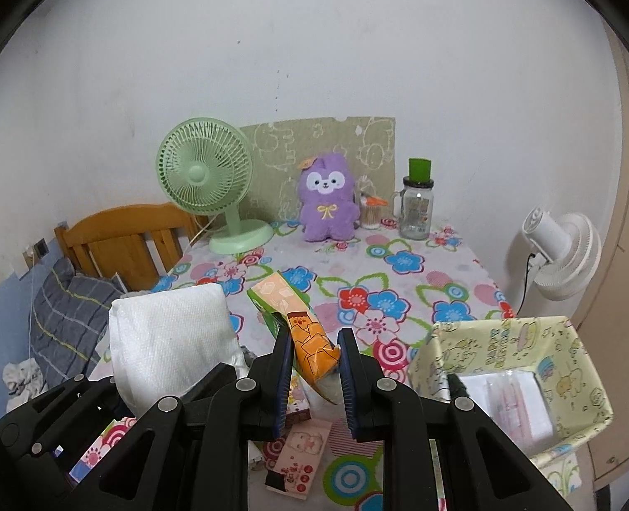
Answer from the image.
The camera sees the orange-and-green tissue pack at pixel x=300, y=327 at a depth of 0.11 m.
Looking at the spot at pixel x=353, y=365 and the spot at pixel x=396, y=332, what sits nearer the lens is the spot at pixel x=353, y=365.
The direct distance between the spot at pixel x=396, y=332 and the orange-and-green tissue pack at pixel x=300, y=327 works out to 0.27 m.
Of the spot at pixel x=298, y=462 and the spot at pixel x=311, y=125, the one in front from the camera's view is the spot at pixel x=298, y=462.
